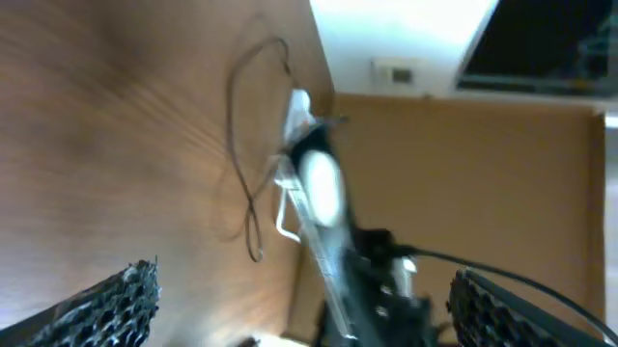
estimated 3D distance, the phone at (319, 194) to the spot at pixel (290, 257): 0.65 m
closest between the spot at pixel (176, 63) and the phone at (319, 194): the phone at (319, 194)
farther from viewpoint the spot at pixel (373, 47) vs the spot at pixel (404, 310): the spot at pixel (373, 47)
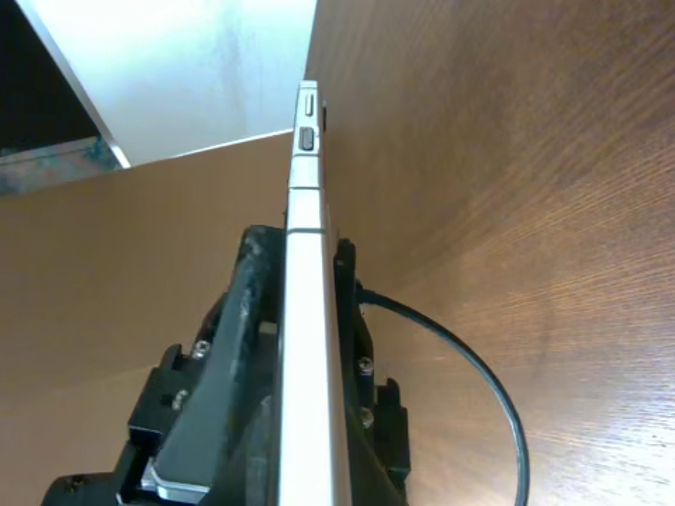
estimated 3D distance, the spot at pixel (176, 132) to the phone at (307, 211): 0.89 m
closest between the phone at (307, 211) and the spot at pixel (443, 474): the phone at (307, 211)
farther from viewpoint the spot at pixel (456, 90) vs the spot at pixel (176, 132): the spot at pixel (176, 132)
